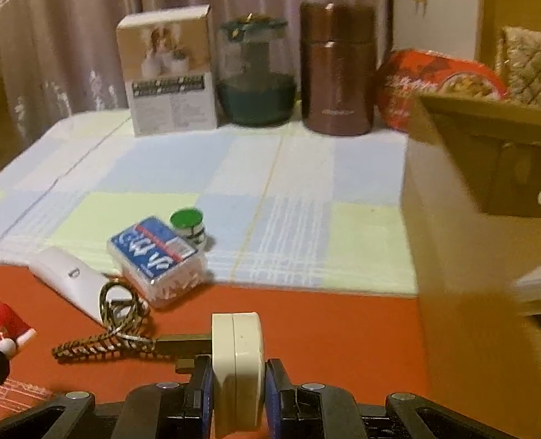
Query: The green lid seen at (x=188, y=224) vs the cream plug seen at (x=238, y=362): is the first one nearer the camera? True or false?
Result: False
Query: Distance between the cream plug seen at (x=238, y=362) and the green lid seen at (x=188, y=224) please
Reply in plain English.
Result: I'd say 24.6 centimeters.
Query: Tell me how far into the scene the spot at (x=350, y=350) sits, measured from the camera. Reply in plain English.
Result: Looks like 27.9 centimeters.
